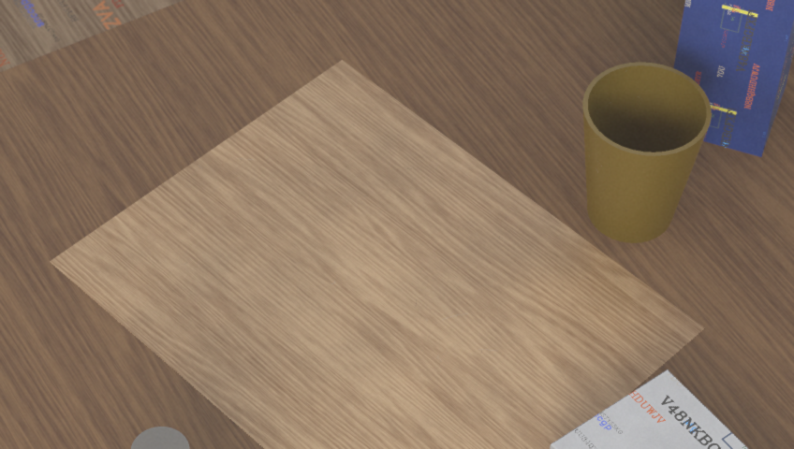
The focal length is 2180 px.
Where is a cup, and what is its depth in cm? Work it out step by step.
Position in the image: (641, 123)
Opposite edges: (647, 63), (647, 240)
Size in the image = 240 - 63 = 177 px
True size ≈ 11.7 cm
Distance from the camera = focal length · true size / size in the image = 2180 · 11.7 / 177 = 144.1 cm
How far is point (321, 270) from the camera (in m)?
1.39
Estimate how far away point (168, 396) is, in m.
1.33
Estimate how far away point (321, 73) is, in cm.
150.8
